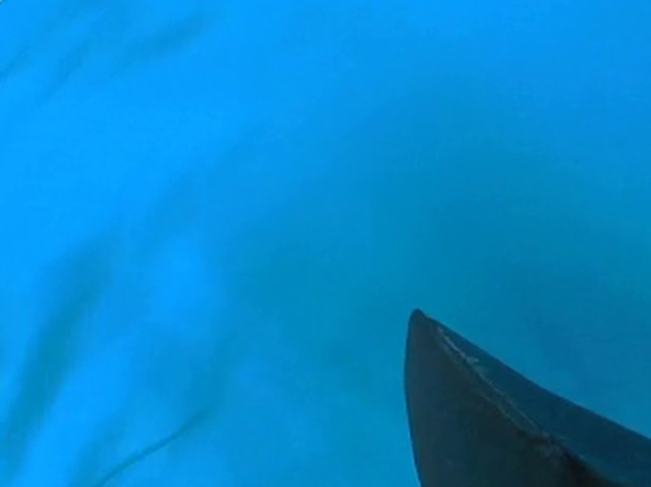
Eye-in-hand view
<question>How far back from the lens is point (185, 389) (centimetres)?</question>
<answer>23.5cm.</answer>
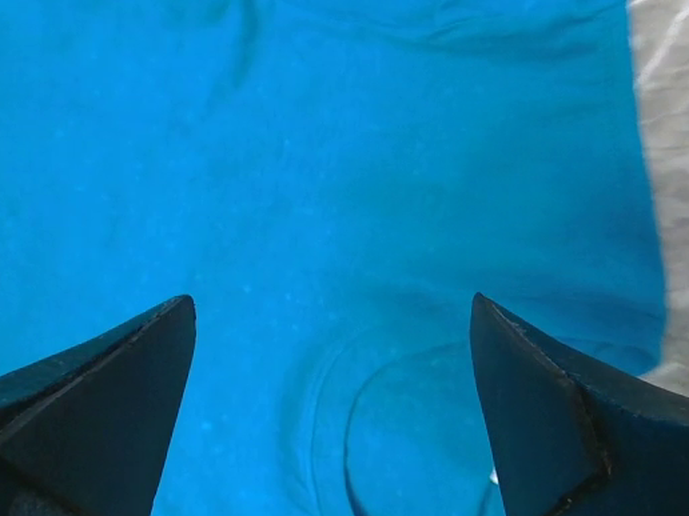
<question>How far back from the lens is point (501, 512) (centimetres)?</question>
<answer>24.7cm.</answer>
